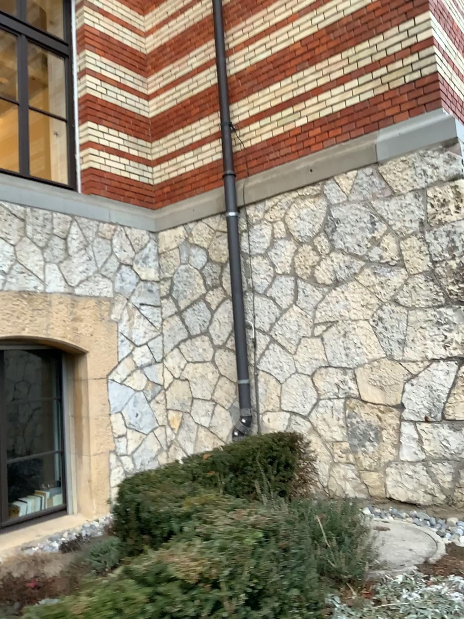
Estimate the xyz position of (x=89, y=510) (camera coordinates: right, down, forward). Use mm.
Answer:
(-1321, 1935, 4816)

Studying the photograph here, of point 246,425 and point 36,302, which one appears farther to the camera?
point 246,425

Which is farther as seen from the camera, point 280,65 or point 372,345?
point 280,65

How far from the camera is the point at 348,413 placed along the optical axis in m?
4.17

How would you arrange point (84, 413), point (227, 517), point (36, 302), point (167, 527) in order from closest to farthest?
point (227, 517) → point (167, 527) → point (36, 302) → point (84, 413)

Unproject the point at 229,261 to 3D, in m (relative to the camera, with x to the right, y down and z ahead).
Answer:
(-0.01, -0.40, 4.91)

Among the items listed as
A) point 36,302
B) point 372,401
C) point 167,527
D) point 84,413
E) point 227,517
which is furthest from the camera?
point 84,413

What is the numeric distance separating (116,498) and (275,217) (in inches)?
118

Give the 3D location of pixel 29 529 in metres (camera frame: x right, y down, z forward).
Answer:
(-1.72, 1.93, 4.38)

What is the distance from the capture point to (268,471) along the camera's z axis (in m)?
3.38

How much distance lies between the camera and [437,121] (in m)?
3.82

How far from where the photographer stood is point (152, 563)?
5.00 ft

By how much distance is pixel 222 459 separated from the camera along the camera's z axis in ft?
10.3

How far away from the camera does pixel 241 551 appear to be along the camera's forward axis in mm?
1602

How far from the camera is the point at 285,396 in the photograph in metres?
4.57

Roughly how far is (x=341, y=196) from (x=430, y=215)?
771 millimetres

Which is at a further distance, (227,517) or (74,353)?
(74,353)

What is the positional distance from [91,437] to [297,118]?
353cm

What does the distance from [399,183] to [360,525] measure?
97.5 inches

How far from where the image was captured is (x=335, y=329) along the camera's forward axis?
14.1 feet

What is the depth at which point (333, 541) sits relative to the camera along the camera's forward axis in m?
2.72

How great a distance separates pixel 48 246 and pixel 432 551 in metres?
3.84

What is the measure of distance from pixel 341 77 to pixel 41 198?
2881mm
